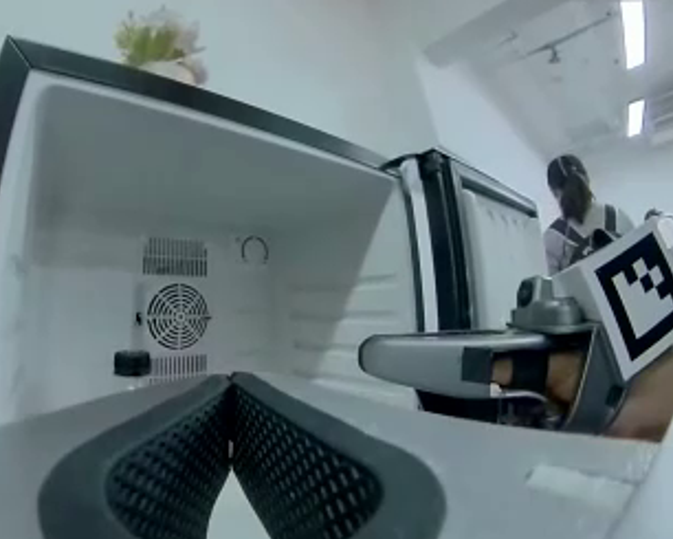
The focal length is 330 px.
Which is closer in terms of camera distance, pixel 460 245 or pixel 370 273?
pixel 460 245

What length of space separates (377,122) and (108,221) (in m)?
1.29

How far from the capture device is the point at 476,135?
165.5 centimetres

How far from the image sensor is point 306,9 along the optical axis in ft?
3.79

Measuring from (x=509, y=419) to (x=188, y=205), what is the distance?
0.36 m

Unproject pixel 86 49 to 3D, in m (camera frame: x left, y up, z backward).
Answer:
(0.565, 0.515, -0.520)

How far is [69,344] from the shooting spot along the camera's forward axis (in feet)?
0.96

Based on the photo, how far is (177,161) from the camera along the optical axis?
0.824ft

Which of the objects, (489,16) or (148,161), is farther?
(489,16)

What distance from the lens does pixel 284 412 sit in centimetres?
8.7

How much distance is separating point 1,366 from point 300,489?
0.542ft

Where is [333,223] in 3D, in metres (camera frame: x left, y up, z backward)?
(0.003, 0.061, -0.453)

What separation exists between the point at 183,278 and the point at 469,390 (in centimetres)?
34.7

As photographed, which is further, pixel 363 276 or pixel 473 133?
pixel 473 133

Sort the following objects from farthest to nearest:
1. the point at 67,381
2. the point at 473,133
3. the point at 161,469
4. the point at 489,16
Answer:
1. the point at 473,133
2. the point at 489,16
3. the point at 67,381
4. the point at 161,469

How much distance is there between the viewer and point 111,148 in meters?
0.20

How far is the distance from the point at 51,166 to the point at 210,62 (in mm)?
788

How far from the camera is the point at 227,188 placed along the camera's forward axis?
1.065 ft

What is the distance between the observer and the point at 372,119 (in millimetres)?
1363

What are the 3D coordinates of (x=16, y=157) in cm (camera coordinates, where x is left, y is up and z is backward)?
(17.2, 5.6, -11.9)

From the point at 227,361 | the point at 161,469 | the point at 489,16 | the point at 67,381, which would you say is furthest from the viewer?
the point at 489,16

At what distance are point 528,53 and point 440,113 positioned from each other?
1.70 meters

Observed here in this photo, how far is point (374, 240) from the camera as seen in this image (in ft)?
1.37
